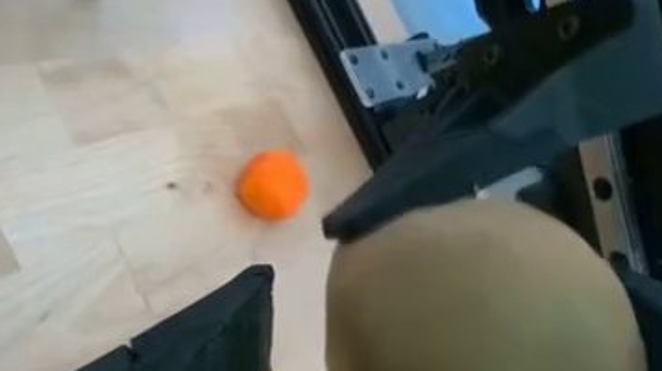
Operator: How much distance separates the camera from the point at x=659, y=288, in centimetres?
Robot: Depth: 9.0 cm.
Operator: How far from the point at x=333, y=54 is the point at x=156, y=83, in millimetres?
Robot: Around 169 mm.
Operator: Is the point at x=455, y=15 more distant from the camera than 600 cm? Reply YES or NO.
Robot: NO
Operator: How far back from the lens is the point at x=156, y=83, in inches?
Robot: Around 14.1 in.
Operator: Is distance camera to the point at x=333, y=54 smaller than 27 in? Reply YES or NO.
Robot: YES
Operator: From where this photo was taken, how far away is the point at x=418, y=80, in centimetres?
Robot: Close to 55.8 cm.
